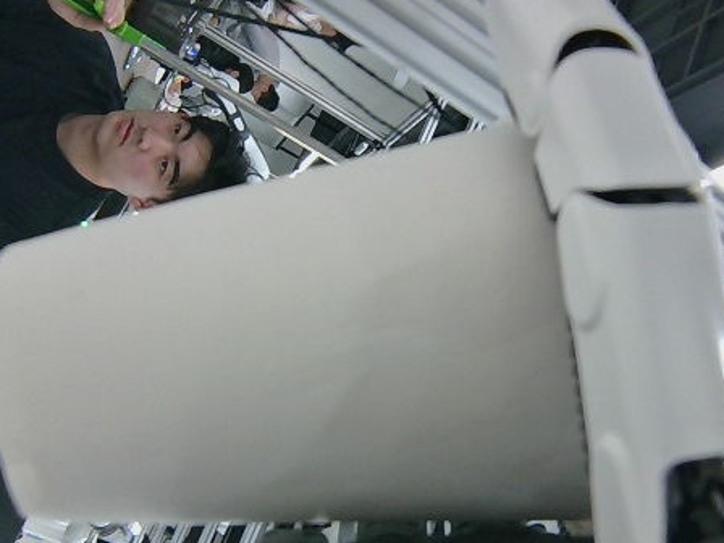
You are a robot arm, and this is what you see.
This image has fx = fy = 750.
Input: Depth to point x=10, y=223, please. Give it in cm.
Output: about 127.6 centimetres
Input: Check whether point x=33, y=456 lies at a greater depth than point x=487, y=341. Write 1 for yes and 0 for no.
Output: 1
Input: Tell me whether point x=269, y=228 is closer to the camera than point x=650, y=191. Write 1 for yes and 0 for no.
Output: 0
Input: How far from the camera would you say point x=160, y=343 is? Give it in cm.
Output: about 11.4 centimetres
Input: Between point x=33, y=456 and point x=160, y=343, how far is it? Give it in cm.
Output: about 3.3 centimetres
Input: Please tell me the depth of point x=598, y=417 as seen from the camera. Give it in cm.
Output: about 8.0 centimetres
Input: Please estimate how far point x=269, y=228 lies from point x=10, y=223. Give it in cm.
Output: about 129.4 centimetres
